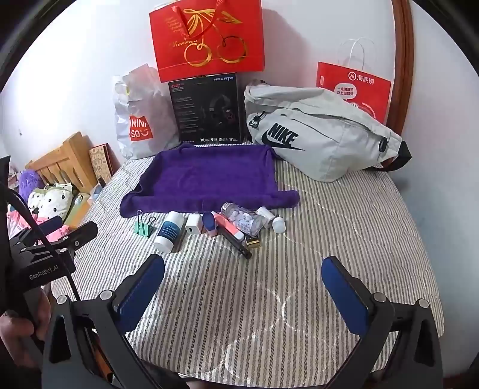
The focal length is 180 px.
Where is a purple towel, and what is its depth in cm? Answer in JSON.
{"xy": [188, 179], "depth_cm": 45.4}
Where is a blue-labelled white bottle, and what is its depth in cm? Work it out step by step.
Position in the image: (170, 230)
Edge pixels: (160, 227), (178, 236)
Size in pixels = sqrt((178 - 160)^2 + (236 - 227)^2) = 20 px
Physical size ≈ 3.6 cm
Distance = focal length * physical size / size in pixels = 180 * 3.6 / 20 = 32.4 cm
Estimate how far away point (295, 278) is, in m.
0.265
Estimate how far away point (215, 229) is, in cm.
31.9
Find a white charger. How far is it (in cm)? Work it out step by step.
Position in the image: (193, 226)
Edge pixels: (194, 214), (194, 234)
Size in pixels = 234 - 214 = 20 px
Physical size ≈ 3.8 cm
Distance = focal length * physical size / size in pixels = 180 * 3.8 / 20 = 34.2 cm
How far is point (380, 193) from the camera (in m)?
0.383
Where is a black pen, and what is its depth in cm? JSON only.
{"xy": [230, 238], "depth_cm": 31.0}
